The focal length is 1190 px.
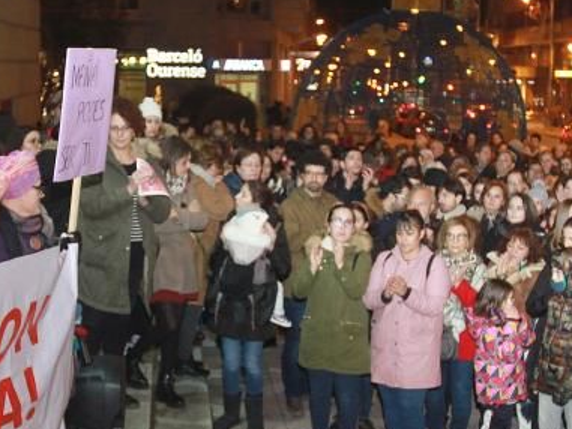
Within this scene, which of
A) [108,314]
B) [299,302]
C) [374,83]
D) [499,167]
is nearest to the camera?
[108,314]

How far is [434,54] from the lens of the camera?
24.9m

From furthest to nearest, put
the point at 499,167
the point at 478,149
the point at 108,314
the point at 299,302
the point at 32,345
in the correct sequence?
the point at 478,149 → the point at 499,167 → the point at 299,302 → the point at 108,314 → the point at 32,345

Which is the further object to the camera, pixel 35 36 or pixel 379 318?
pixel 35 36

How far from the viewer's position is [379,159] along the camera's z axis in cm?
1773

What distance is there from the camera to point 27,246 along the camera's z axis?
6.33 meters

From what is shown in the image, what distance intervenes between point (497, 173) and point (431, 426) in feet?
23.6

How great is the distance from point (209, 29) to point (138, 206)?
4647 centimetres

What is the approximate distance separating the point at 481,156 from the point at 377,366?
11.8 meters

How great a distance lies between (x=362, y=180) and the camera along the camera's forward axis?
12.4 m

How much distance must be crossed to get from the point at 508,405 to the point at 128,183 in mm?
2924

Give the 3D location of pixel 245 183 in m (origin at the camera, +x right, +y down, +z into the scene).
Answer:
(-0.31, -0.23, 9.10)

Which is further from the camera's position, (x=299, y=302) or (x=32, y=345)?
(x=299, y=302)

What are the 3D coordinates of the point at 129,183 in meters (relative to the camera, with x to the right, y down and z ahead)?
(-0.99, -0.19, 7.55)

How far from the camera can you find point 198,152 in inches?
453

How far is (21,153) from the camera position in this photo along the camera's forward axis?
6180mm

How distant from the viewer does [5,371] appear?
4947 millimetres

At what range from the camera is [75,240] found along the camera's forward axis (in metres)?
5.65

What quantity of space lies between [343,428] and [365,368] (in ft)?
1.59

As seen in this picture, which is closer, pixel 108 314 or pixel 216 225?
pixel 108 314

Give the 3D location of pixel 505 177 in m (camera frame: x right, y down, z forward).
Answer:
(2.64, -0.44, 14.57)

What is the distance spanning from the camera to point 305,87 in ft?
86.6

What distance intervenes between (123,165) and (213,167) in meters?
2.76
